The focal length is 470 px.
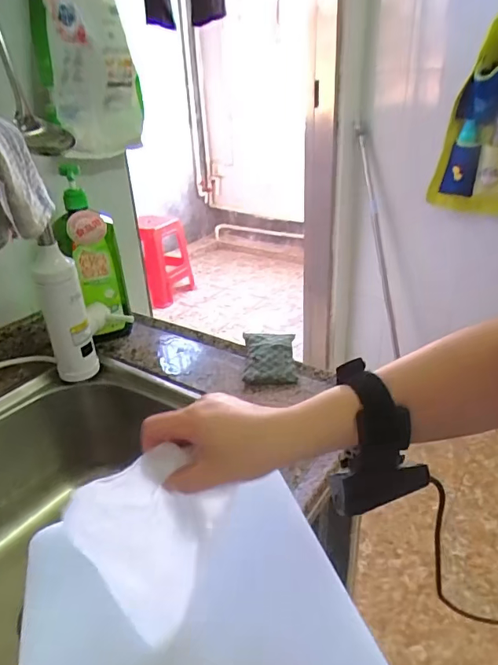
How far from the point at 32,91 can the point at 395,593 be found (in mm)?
1278

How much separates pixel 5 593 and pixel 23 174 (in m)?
0.551

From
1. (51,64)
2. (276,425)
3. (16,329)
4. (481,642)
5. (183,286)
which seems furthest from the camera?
(183,286)

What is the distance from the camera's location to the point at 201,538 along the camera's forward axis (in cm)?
37.5

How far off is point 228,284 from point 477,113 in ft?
5.923

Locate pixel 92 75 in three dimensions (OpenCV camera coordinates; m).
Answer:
(-0.235, -0.384, 0.708)

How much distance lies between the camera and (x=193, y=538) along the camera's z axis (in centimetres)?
37.1

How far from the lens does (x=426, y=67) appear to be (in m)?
1.837

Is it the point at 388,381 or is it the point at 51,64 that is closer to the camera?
the point at 388,381

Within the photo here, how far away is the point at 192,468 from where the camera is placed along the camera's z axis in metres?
0.334

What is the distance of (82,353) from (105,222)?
20.5 cm

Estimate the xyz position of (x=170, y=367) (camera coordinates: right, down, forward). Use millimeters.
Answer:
(-119, 53, 718)

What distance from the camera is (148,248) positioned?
2.638 metres

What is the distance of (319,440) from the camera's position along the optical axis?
0.331 metres

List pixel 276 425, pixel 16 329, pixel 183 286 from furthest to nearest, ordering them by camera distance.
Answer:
pixel 183 286
pixel 16 329
pixel 276 425

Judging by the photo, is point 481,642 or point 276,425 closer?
point 276,425

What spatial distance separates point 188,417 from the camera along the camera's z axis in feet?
1.073

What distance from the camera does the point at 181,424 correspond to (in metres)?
0.328

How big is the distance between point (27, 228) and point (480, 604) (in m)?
1.275

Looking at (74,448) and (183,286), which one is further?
(183,286)

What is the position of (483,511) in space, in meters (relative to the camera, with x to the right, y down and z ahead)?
(0.686, 0.523, 1.382)

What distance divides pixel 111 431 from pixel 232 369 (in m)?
0.211

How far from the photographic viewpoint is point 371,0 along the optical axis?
3.560 ft
